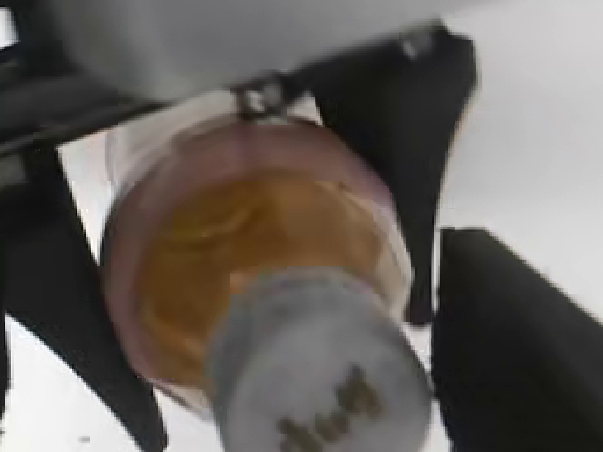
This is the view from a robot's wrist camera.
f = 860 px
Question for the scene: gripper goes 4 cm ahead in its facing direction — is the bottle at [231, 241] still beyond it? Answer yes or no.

No.

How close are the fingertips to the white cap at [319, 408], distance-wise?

From the fingertips, the distance to the white cap at [319, 408] comes to 2.1 cm.

